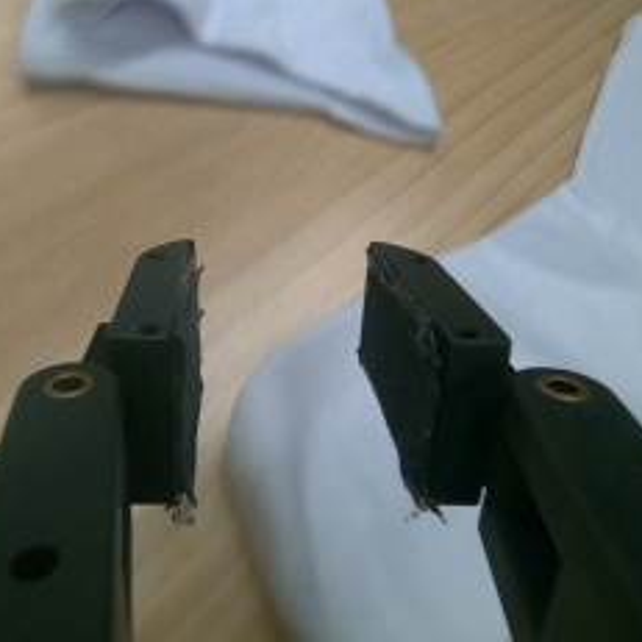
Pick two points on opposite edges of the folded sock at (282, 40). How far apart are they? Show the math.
Physical span ≈ 13.2 cm
Opposite edges: (32, 0), (419, 63)
Apparent span = sqrt((419 - 32)^2 + (63 - 0)^2) = 392 px
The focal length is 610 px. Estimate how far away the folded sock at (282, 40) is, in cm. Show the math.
Depth = focal length * physical span / apparent span = 610 * 13.2 / 392 = 20.5 cm
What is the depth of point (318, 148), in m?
0.19
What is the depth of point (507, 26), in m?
0.23
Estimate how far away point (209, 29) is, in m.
0.20
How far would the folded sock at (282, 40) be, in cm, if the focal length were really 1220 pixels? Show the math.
Depth = focal length * physical span / apparent span = 1220 * 13.2 / 392 = 41.1 cm
